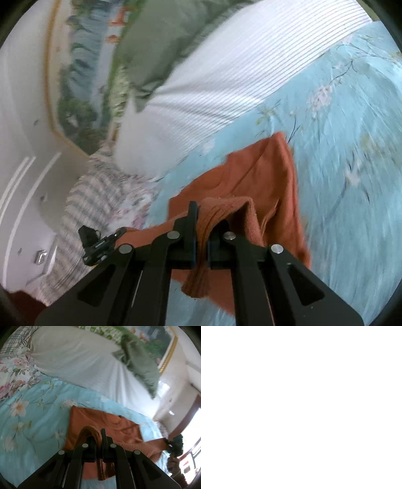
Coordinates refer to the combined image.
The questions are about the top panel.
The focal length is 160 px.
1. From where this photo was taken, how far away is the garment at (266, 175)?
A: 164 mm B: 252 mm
B: 252 mm
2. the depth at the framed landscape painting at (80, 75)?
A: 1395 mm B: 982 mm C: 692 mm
C: 692 mm
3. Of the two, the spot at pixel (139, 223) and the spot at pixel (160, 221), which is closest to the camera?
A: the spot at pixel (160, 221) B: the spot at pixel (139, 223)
A: the spot at pixel (160, 221)
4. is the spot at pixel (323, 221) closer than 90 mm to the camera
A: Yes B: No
B: No
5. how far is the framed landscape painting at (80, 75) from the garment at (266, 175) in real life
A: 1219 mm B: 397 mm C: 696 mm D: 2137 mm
A: 1219 mm
